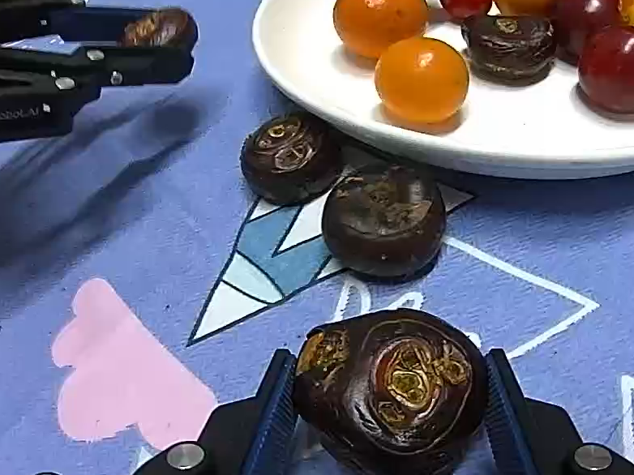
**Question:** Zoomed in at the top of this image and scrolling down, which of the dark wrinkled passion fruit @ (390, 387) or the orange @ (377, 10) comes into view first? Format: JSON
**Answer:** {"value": "the orange"}

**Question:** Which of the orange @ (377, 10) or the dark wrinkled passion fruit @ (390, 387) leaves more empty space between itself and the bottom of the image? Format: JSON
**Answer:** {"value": "the orange"}

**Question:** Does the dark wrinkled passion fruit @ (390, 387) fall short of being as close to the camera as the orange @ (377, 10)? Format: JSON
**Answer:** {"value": "no"}

